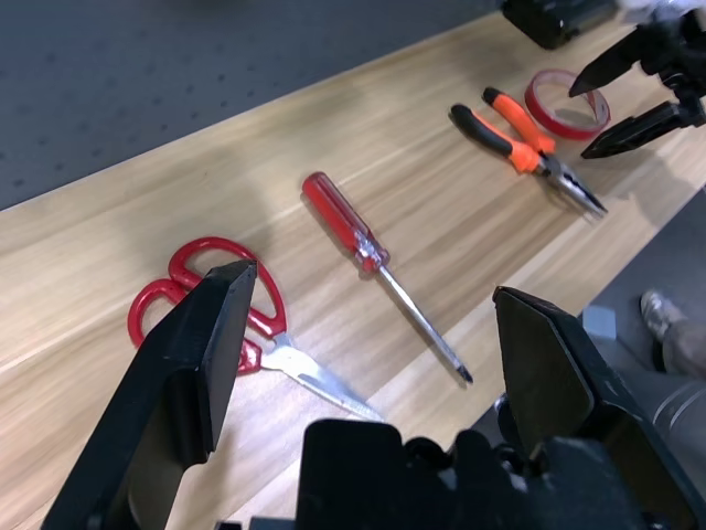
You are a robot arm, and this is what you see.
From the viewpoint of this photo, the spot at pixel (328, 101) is 0.384 m away.
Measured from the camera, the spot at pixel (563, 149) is 0.384 m away.
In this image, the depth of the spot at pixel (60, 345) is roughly 0.262 m.
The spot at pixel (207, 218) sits 0.317 m from the camera.
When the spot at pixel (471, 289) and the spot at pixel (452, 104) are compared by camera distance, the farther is the spot at pixel (452, 104).
